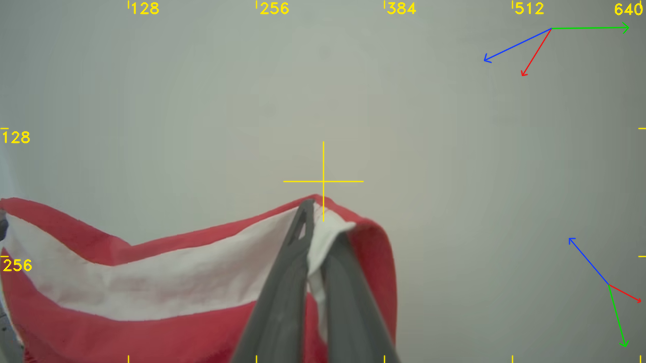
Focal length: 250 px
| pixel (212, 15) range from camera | 44.4 centimetres |
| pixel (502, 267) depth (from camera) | 37.6 centimetres |
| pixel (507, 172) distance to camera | 36.4 centimetres |
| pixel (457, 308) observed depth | 40.0 centimetres |
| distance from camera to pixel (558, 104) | 33.9 centimetres |
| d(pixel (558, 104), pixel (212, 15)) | 57.5 centimetres |
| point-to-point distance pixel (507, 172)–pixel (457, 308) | 22.9 centimetres |
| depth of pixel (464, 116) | 37.7 centimetres |
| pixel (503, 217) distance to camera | 37.0 centimetres |
